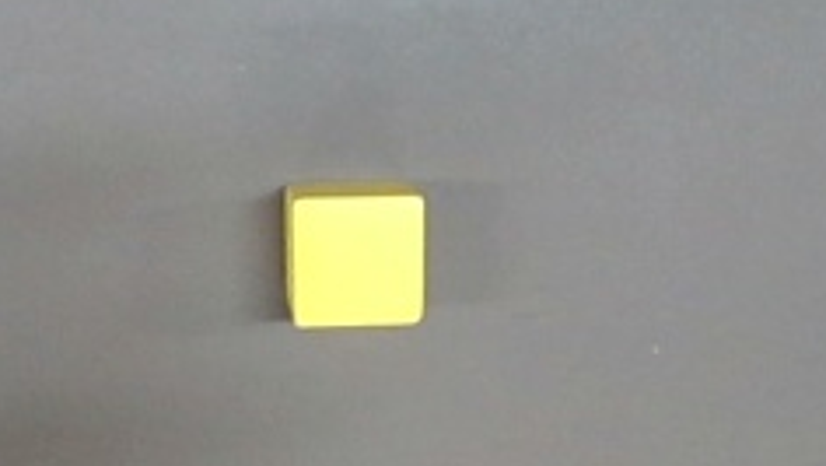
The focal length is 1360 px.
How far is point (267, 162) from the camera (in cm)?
55.1
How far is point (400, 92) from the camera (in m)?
0.546
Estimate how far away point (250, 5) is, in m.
0.534
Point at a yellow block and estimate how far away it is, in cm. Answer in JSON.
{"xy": [348, 233], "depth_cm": 51.5}
